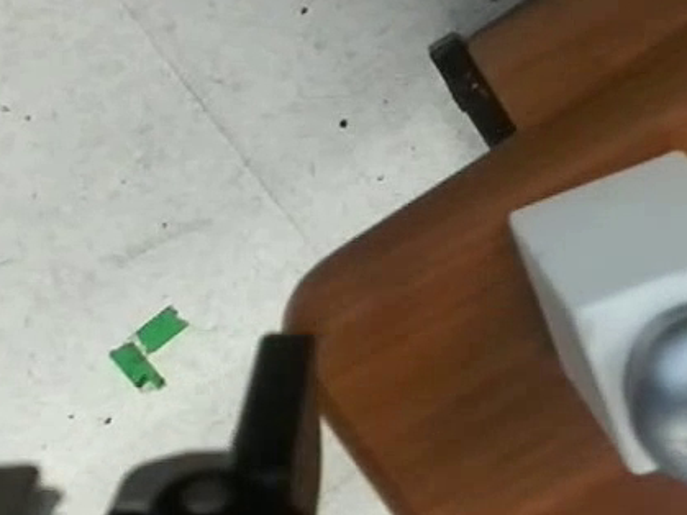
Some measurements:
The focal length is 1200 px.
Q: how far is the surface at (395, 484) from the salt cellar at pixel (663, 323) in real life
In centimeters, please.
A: 10.9
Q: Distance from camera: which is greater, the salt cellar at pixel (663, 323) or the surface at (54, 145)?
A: surface at (54, 145)
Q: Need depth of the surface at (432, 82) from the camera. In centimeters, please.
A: 98.5
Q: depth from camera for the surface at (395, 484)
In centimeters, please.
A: 25.6
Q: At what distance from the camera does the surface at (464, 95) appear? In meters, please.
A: 0.866
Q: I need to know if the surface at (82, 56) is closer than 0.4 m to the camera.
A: no
